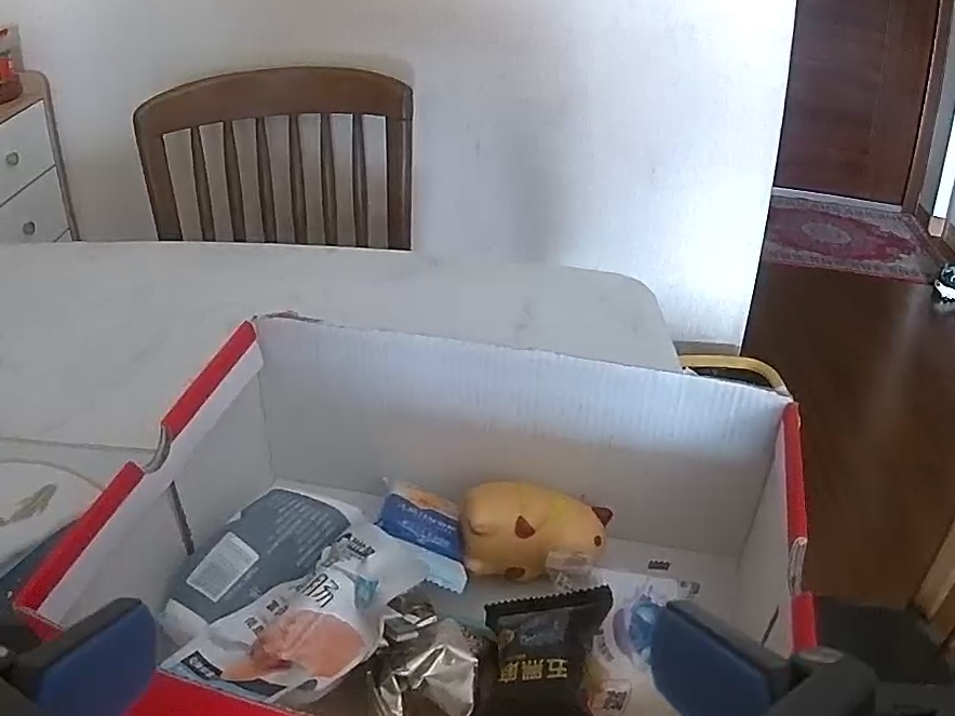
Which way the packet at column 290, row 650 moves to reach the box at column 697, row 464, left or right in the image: right.
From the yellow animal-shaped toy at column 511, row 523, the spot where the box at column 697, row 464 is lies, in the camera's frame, 9.6 cm right, 2.7 cm up and 0.5 cm forward.
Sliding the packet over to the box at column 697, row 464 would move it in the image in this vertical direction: up.
